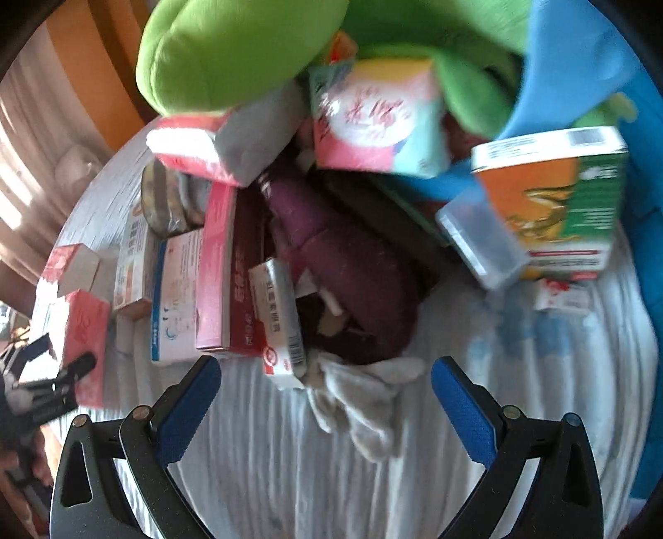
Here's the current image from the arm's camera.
Q1. Tell me the distance between the camera and the spot at 257,93.
A1. Around 4.4 in.

Q2. quick check: the spot at 155,370 or the spot at 179,467 closer to cam?
A2. The spot at 179,467.

Q3. Say the depth of the spot at 527,280.
A3. Around 6.2 in.

Q4. From the camera, how far is the spot at 270,287?
A4. Around 6.0 in.

Q5. Checking: how far is the spot at 239,91 from my camera right now?
A5. Around 3.9 in.

Q6. depth of the spot at 368,256
A6. Around 5.2 in.

